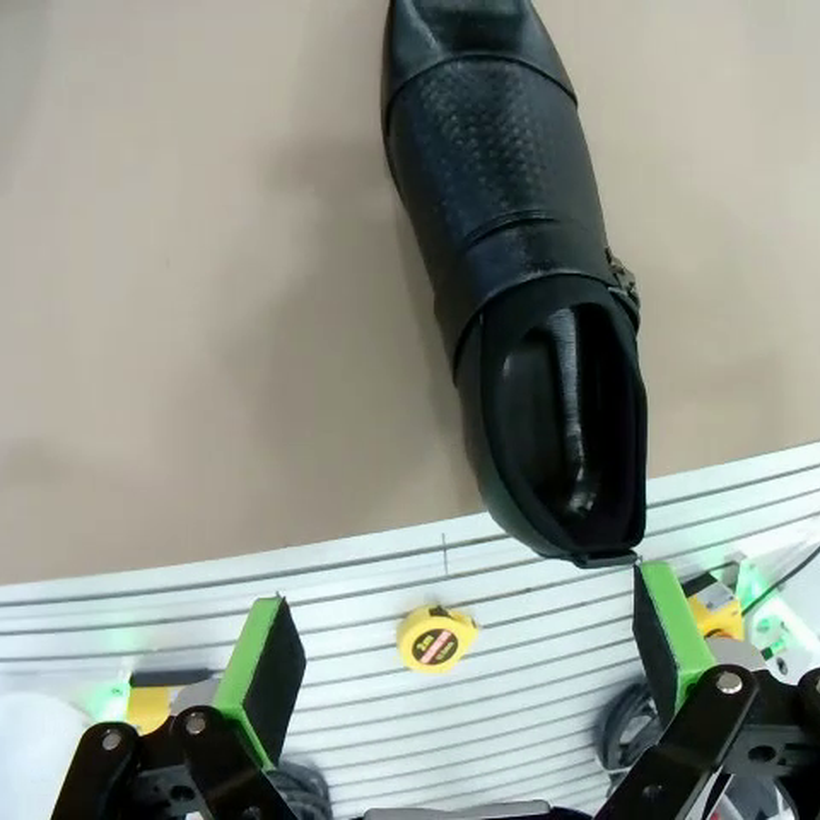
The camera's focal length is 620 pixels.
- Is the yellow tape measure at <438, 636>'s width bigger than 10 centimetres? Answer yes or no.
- no
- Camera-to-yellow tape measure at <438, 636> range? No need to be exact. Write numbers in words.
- fifty centimetres
